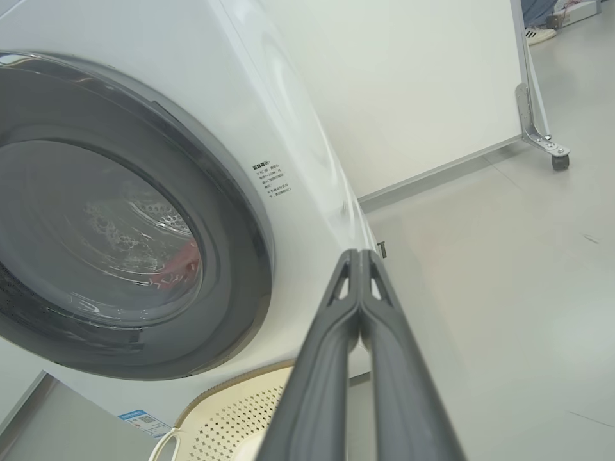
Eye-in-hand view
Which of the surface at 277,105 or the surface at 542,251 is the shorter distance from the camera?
The surface at 277,105 is the nearer one.

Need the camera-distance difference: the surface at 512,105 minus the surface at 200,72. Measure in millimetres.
Around 516 mm deeper.

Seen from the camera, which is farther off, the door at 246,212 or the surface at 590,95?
The surface at 590,95, I'd say.

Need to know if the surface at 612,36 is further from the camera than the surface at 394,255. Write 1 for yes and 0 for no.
1

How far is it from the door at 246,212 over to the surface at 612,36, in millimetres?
Close to 2042 mm.

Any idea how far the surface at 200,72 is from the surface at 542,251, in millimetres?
roughly 662 mm

